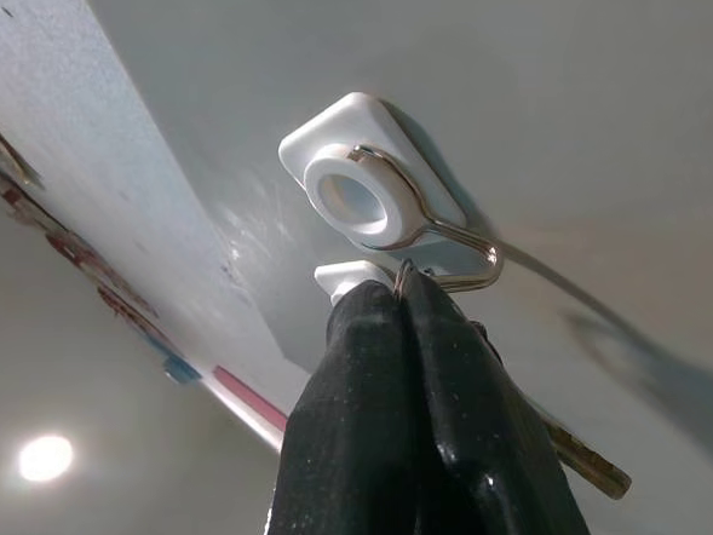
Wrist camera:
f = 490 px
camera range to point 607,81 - 2.8 in
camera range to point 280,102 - 5.1 in
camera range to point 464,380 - 2.5 in
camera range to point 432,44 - 3.3 in
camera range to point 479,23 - 3.0 in
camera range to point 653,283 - 3.7 in
